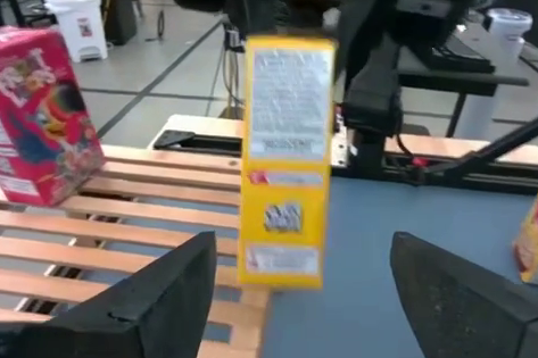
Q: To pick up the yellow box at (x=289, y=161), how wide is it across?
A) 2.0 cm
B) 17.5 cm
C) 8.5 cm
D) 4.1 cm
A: D) 4.1 cm
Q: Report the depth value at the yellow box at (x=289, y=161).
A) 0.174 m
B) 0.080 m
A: A) 0.174 m
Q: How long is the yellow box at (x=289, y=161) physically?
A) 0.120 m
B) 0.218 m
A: A) 0.120 m
